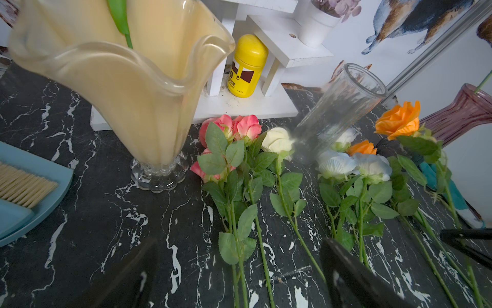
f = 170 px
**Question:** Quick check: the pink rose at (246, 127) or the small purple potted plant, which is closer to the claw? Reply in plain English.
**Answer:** The pink rose sits closer.

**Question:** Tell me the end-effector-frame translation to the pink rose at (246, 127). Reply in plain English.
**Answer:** It's 1.2 cm right, 3.2 cm down and 27.0 cm forward in the gripper's frame.

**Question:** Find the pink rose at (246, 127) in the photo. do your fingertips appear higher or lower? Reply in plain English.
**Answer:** The fingertips are lower in the photo.

